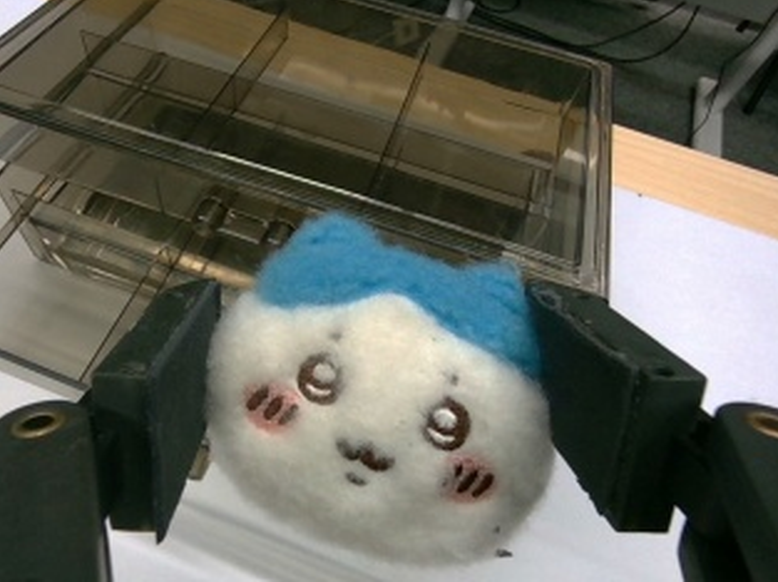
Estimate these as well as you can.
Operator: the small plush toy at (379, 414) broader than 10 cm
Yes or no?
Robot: No.
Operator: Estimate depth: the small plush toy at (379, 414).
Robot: 7.0 cm.
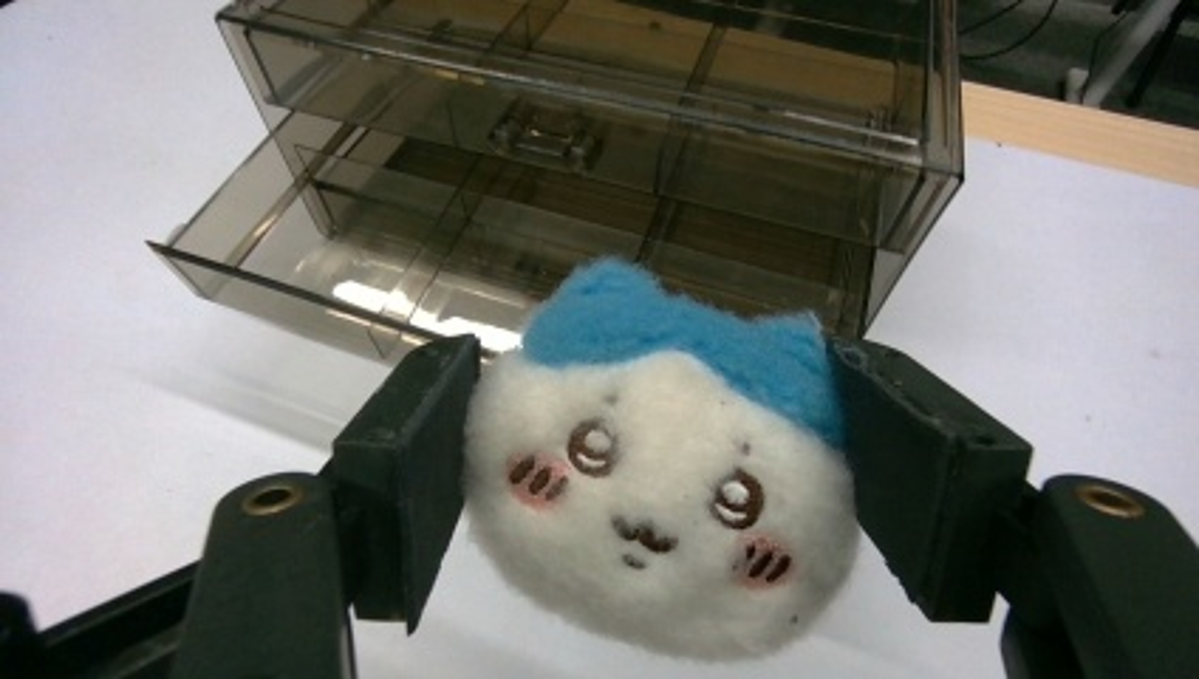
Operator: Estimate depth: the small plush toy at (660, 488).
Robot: 7.0 cm.
